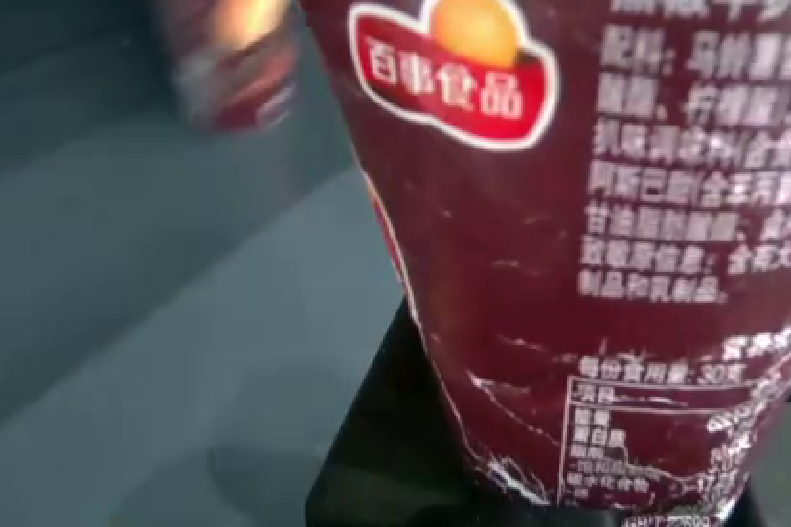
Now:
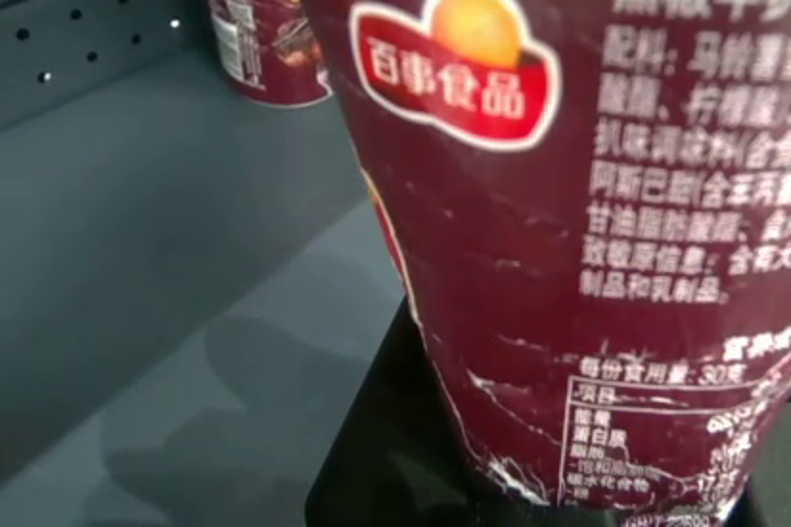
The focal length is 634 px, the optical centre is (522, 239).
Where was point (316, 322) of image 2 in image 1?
[243, 297]
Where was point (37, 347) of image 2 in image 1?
[13, 328]
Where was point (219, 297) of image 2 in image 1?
[162, 284]
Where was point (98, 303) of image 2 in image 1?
[62, 294]
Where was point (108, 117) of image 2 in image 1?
[65, 158]
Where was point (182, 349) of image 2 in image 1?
[133, 323]
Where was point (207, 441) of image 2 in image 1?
[155, 386]
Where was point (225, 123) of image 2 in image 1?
[164, 156]
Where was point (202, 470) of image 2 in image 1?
[151, 406]
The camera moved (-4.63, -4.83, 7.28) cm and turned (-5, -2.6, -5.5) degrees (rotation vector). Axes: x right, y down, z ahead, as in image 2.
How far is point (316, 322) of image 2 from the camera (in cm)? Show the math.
In image 1: (243, 297)
Lens distortion: small
Corrected for the turn = (243, 297) rotated by (5, 2.6, 5.5) degrees = (276, 216)
Parallax in y = 216 - 322 = -106 px
Pixels from centre = 216 - 239 = -23 px
Depth = (focal length · move down - pixels from centre · move ahead) / parallax = (634 · (-4.83) - (-23) · 7.28) / (-106) = (-3062.22 - (-167.44)) / (-106) = -2894.78 / (-106) = 27.3 cm
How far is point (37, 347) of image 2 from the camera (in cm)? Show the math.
In image 1: (13, 328)
Lens distortion: too large to triangulate
Depth by eye ≈ 23.9 cm
